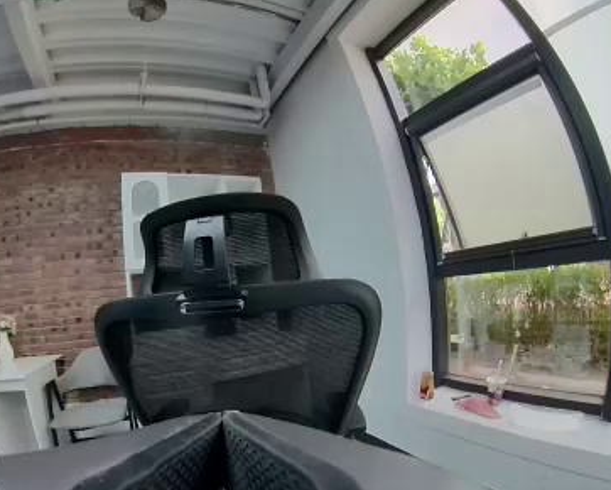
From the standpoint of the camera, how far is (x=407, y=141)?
1.617 metres

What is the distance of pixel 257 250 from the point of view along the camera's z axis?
41.7 centimetres

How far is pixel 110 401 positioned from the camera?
1.063 meters

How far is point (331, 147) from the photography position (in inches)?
70.77

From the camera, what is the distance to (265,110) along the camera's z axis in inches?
85.10

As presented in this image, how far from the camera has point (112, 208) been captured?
1564 millimetres

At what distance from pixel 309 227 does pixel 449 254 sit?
98.1 cm

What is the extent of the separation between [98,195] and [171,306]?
185.2 centimetres

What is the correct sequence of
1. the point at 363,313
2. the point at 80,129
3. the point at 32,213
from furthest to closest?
the point at 80,129
the point at 32,213
the point at 363,313

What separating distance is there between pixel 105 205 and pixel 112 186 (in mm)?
164

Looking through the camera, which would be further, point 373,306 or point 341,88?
point 341,88

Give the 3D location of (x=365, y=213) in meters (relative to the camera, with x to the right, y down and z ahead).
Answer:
(0.355, -0.186, 1.583)

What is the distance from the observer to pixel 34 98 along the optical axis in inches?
39.75

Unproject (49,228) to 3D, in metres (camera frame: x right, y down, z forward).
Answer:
(-1.792, -0.201, 1.257)

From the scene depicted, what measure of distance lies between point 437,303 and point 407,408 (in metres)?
0.598

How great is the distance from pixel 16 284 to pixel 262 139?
98.14 inches

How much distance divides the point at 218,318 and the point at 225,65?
2390mm

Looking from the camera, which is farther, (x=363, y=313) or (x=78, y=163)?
(x=78, y=163)

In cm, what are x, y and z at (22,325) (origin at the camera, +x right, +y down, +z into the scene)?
(-191.2, 49.5, 100.0)

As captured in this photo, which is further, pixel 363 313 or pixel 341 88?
pixel 341 88

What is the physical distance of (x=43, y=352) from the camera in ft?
3.435

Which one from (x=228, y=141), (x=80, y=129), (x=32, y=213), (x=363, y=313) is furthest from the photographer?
(x=228, y=141)

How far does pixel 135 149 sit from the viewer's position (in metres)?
1.759
